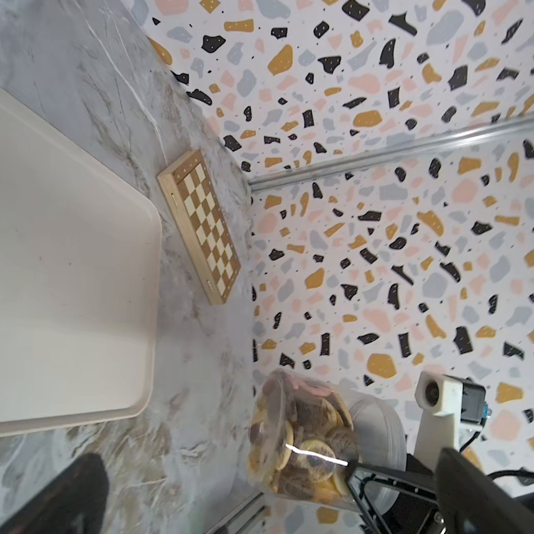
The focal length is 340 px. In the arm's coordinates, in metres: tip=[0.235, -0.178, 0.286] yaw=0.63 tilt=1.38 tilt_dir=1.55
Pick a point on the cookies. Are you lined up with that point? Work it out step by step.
Cookies: at (298, 440)
Where the gripper would land, going straight down: left of the picture
Error right in the picture: about 0.151 m
Error up in the picture: about 0.006 m
Picture right, in the arm's axes = (cos(yaw), sin(yaw)) = (cos(0.63), sin(0.63)) = (0.808, 0.589)
Picture up, in the arm's axes = (-sin(yaw), cos(yaw)) = (-0.589, 0.808)
Move = error right * picture right + error up * picture up = 0.151 * (0.808, 0.589) + 0.006 * (-0.589, 0.808) = (0.118, 0.094) m
Goal = tip + move = (0.235, -0.178) + (0.118, 0.094) = (0.353, -0.084) m
Length of the move = sqrt(0.118^2 + 0.094^2) = 0.151 m
Lined up (within 0.02 m)? 0.151 >= 0.02, so no
